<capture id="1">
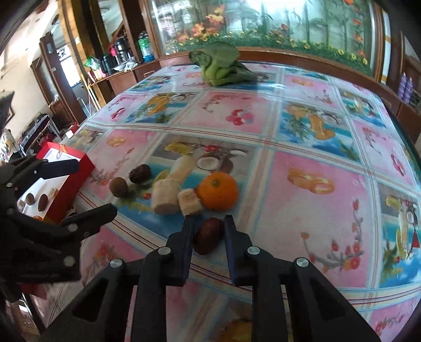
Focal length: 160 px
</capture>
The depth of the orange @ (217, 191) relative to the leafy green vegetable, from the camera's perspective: closer.
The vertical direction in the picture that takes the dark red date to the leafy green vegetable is up.
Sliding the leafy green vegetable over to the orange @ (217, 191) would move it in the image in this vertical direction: down.
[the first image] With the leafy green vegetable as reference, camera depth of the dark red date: closer.
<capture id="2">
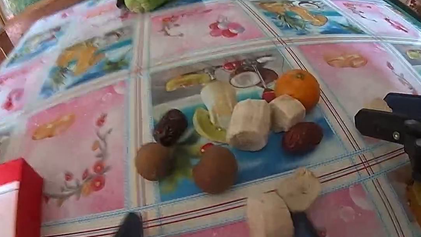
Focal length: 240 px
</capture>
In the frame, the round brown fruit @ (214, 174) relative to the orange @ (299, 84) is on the left.
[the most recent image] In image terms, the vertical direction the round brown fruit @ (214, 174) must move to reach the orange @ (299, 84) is up.
